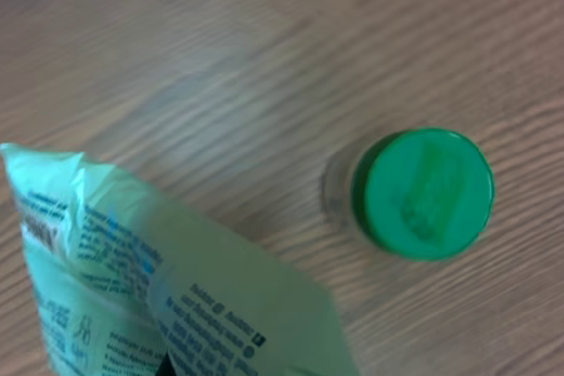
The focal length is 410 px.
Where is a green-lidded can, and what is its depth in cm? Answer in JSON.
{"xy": [409, 183], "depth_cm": 19.5}
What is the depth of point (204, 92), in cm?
27.1
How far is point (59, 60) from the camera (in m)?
0.266
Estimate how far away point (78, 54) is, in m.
0.266
